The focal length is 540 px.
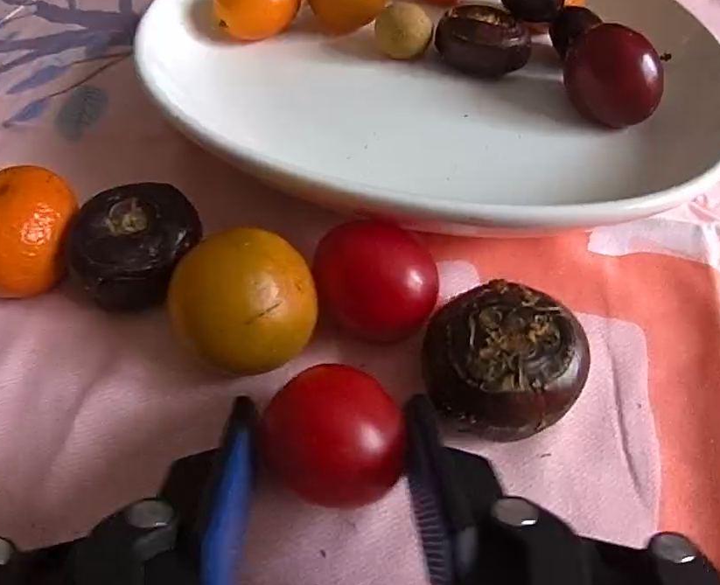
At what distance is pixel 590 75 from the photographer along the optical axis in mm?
172

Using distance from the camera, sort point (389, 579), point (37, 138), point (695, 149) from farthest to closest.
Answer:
point (37, 138), point (695, 149), point (389, 579)

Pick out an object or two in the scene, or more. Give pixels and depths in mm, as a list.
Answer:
- white plate (617, 179): 165 mm

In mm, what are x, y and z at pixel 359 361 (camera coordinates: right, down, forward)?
(0, 18, 139)

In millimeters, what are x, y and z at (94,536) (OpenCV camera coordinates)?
(-40, 38, 68)

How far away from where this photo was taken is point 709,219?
0.536 feet

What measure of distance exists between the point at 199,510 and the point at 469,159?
138 millimetres

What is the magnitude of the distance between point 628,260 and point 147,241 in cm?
14.5

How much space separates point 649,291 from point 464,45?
116mm

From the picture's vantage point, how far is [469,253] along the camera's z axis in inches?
6.27

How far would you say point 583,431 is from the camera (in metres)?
0.126

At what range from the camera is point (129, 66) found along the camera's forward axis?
0.226 metres

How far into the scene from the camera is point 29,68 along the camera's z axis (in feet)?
0.776

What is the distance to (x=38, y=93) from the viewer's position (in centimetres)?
22.0

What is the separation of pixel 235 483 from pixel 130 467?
1.79 inches

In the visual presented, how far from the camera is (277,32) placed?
225 mm

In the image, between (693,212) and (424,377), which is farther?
(693,212)

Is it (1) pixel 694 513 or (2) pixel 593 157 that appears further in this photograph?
(2) pixel 593 157
